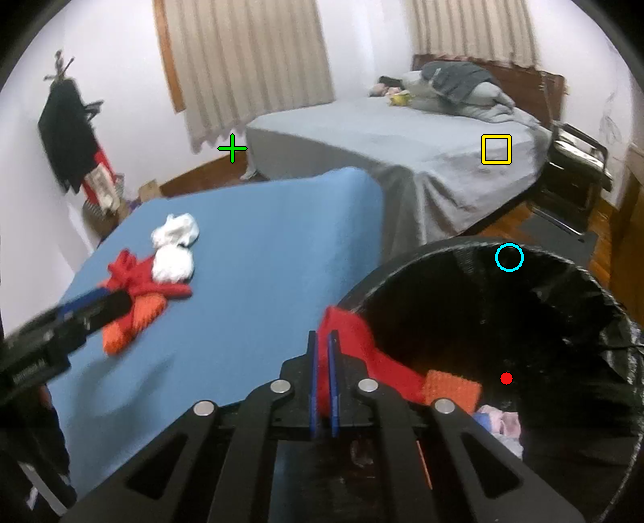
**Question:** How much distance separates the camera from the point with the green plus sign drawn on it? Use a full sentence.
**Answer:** From the viewpoint of this photo, the point with the green plus sign drawn on it is 2156 mm away.

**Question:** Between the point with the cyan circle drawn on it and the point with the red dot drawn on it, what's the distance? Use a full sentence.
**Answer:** The distance of the point with the cyan circle drawn on it from the point with the red dot drawn on it is about 154 mm.

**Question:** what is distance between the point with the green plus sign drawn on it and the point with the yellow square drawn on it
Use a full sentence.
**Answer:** In the real scene, the point with the green plus sign drawn on it and the point with the yellow square drawn on it are separated by 2284 mm, point to point.

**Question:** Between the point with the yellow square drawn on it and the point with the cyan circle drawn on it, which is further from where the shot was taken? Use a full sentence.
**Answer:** Of the pair the point with the cyan circle drawn on it and the point with the yellow square drawn on it, the one farther out is the point with the yellow square drawn on it.

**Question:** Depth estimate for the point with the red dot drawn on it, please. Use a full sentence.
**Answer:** The scene depth at the point with the red dot drawn on it is 227 mm.

